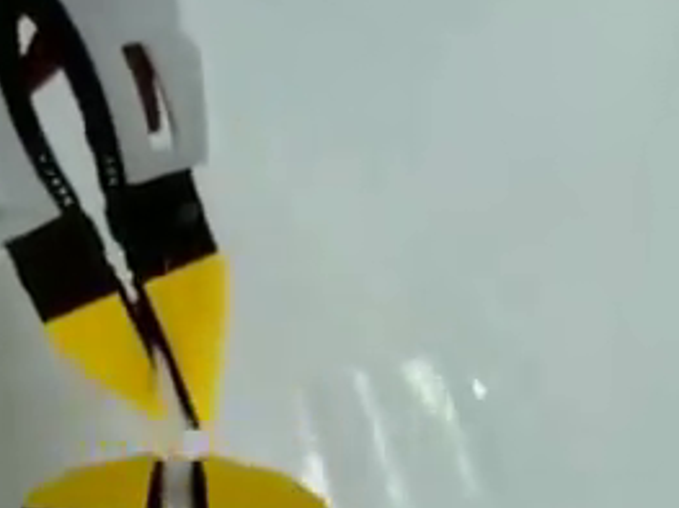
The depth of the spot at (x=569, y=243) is 329 millimetres.
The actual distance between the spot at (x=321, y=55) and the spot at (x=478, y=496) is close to 340 millimetres.
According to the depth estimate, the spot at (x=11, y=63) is 104 millimetres from the camera.
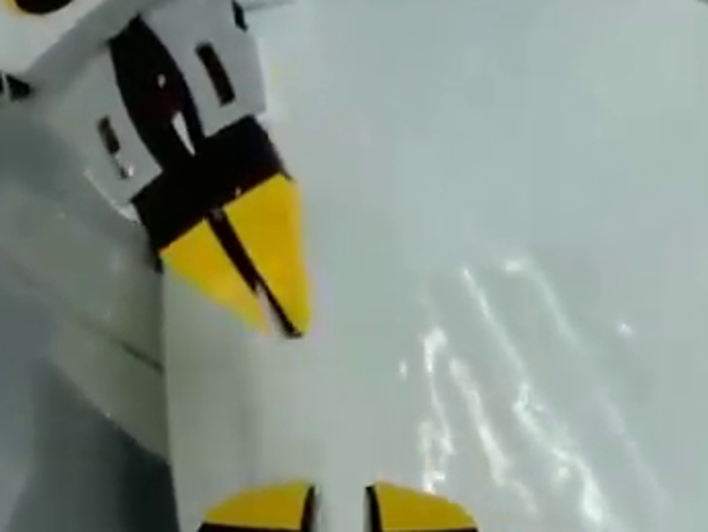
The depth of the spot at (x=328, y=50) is 637 millimetres.
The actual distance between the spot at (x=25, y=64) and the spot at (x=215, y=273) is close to 110 millimetres.
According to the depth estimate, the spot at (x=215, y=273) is 166 millimetres from the camera.
